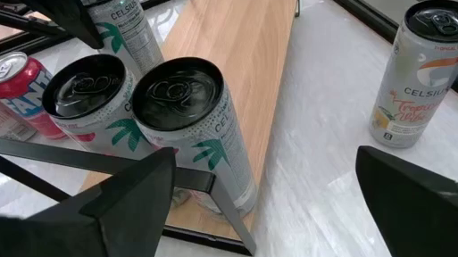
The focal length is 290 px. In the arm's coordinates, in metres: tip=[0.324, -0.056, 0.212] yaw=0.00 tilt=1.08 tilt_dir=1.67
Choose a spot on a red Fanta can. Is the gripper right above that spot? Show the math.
Red Fanta can: at (17, 77)
Spot straight below the gripper: below the image
Offset right in the image ≈ -0.293 m
Offset up in the image ≈ 0.196 m
Image right, in the arm's axes = (cos(yaw), sin(yaw)) = (cos(0.00), sin(0.00)) = (1.000, 0.000)
Image up, in the arm's axes = (-sin(yaw), cos(yaw)) = (0.000, 1.000)
Move = offset right × image right + offset up × image up = -0.293 × (1.000, 0.000) + 0.196 × (0.000, 1.000) = (-0.293, 0.196) m
New position = tip + move = (0.324, -0.056) + (-0.293, 0.196) = (0.031, 0.140) m
Length of the move = √((-0.293)² + 0.196²) = 0.353 m
Lined up (within 0.02 m)? 0.353 ≥ 0.02, so no
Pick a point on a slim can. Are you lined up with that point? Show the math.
Slim can: at (437, 37)
Spot straight below the gripper: below the image
Offset right in the image ≈ 0.135 m
Offset up in the image ≈ 0.133 m
Image right, in the arm's axes = (cos(yaw), sin(yaw)) = (cos(0.00), sin(0.00)) = (1.000, 0.000)
Image up, in the arm's axes = (-sin(yaw), cos(yaw)) = (0.000, 1.000)
Move = offset right × image right + offset up × image up = 0.135 × (1.000, 0.000) + 0.133 × (0.000, 1.000) = (0.135, 0.133) m
New position = tip + move = (0.324, -0.056) + (0.135, 0.133) = (0.459, 0.077) m
Length of the move = √(0.135² + 0.133²) = 0.190 m
Lined up (within 0.02 m)? 0.190 ≥ 0.02, so no
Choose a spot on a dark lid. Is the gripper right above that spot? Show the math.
Dark lid: at (441, 20)
Spot straight below the gripper: below the image
Offset right in the image ≈ 0.146 m
Offset up in the image ≈ 0.154 m
Image right, in the arm's axes = (cos(yaw), sin(yaw)) = (cos(0.00), sin(0.00)) = (1.000, 0.000)
Image up, in the arm's axes = (-sin(yaw), cos(yaw)) = (0.000, 1.000)
Move = offset right × image right + offset up × image up = 0.146 × (1.000, 0.000) + 0.154 × (0.000, 1.000) = (0.146, 0.154) m
New position = tip + move = (0.324, -0.056) + (0.146, 0.154) = (0.470, 0.098) m
Length of the move = √(0.146² + 0.154²) = 0.212 m
Lined up (within 0.02 m)? 0.212 ≥ 0.02, so no
